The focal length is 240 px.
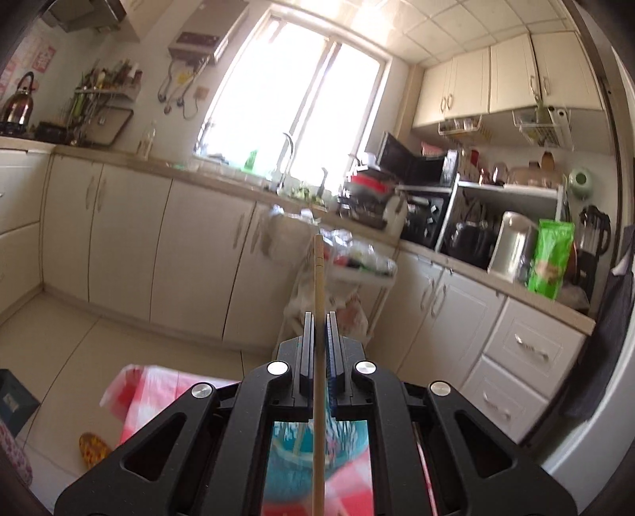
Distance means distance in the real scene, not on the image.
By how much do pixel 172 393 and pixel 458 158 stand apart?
160.8 cm

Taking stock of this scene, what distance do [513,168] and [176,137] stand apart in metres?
1.92

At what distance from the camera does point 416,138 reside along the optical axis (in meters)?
1.63

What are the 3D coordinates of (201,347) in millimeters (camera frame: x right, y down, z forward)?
(-563, 438, 1055)

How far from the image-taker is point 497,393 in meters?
0.55

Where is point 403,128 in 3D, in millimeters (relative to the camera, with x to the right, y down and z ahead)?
(660, -981, 1581)

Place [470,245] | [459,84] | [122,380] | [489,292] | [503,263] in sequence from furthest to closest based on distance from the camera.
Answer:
1. [459,84]
2. [470,245]
3. [503,263]
4. [489,292]
5. [122,380]

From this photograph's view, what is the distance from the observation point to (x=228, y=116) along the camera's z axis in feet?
4.42

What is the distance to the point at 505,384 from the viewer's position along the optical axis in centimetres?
53.3

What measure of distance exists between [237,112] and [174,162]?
1.731ft

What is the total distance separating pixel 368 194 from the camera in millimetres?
1361

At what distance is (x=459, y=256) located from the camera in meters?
1.05

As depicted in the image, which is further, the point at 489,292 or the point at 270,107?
the point at 270,107

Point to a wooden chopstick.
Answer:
[318, 278]

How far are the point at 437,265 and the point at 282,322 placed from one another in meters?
0.72

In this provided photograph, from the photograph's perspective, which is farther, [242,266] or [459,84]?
[459,84]

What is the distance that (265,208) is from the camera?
0.98 meters

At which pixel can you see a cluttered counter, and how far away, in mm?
(451, 262), 899 mm

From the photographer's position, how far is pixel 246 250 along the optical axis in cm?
100.4

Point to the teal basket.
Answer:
[294, 448]
